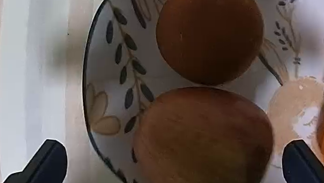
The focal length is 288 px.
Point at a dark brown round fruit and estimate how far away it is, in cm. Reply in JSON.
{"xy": [211, 28], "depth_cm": 12.6}
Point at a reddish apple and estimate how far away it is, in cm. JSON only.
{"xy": [202, 148], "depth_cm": 10.9}
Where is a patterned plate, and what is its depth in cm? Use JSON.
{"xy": [106, 42], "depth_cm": 15.2}
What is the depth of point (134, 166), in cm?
15.0
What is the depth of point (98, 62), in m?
0.149
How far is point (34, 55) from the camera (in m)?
0.169
